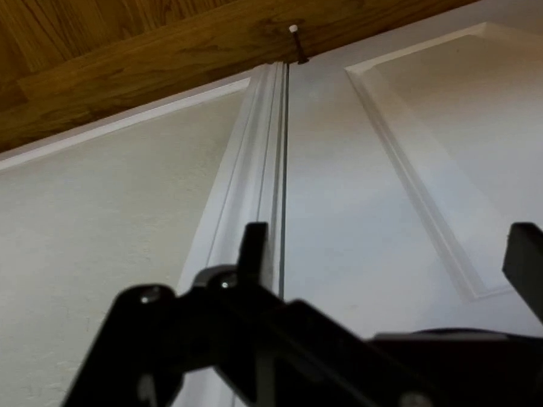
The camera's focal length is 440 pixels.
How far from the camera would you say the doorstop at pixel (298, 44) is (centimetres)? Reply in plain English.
Depth: 96.0cm.
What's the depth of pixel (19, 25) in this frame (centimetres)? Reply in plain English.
98.3cm, roughly.
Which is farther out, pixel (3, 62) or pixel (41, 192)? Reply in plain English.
Farther: pixel (3, 62)
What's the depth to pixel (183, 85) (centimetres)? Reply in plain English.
Estimated at 102.9cm.
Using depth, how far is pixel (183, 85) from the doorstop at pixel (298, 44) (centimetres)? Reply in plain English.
I'd say 27.8cm.
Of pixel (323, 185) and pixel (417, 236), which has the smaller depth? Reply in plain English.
It looks like pixel (417, 236) is nearer.
